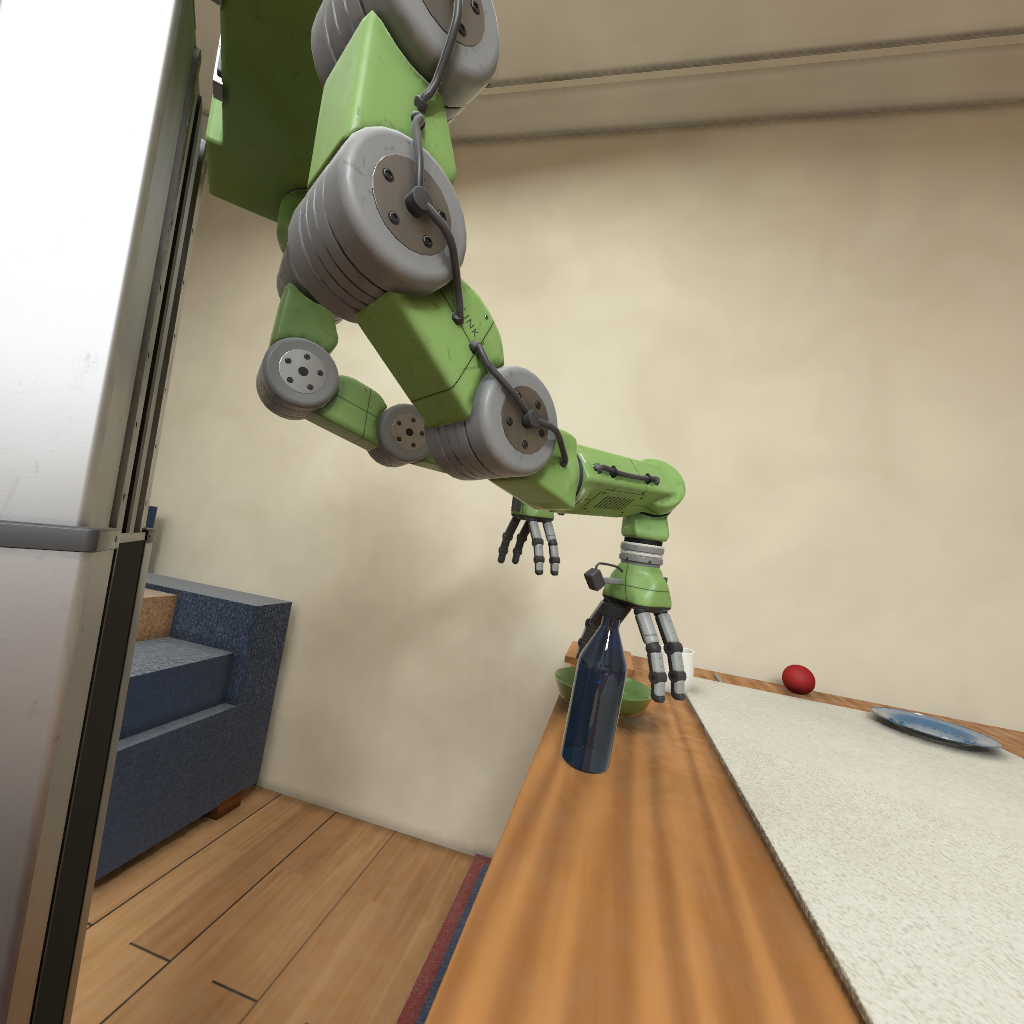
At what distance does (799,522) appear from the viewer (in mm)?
1405

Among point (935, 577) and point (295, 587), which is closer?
point (935, 577)

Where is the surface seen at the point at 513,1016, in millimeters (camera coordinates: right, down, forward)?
(1, 303, 267)

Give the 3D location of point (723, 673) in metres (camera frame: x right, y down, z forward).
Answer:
(0.644, 0.492, 1.352)

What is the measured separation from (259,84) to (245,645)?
60.45 inches

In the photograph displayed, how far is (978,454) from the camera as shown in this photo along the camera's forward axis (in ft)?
4.333

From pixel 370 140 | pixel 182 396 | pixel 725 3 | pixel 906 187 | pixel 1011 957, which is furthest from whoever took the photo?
pixel 182 396

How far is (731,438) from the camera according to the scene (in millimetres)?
1478

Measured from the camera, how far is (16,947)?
0.267m

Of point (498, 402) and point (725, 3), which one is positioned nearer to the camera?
point (498, 402)

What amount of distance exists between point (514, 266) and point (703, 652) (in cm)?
155.7

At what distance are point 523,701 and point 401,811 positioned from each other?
1.964 feet

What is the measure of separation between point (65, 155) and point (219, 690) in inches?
63.52

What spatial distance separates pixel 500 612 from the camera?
158.1 cm

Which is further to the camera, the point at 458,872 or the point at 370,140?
the point at 458,872

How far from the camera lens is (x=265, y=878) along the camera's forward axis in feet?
4.222

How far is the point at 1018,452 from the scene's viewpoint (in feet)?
4.264

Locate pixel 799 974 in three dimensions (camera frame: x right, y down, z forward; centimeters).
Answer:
(21.1, 34.0, 32.7)

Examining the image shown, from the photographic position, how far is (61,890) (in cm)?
34.4

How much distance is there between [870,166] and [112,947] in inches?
120.43

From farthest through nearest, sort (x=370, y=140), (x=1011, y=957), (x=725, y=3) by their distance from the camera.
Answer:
1. (x=725, y=3)
2. (x=1011, y=957)
3. (x=370, y=140)

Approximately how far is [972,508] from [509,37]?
6.736 ft

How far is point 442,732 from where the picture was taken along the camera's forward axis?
1.578 m
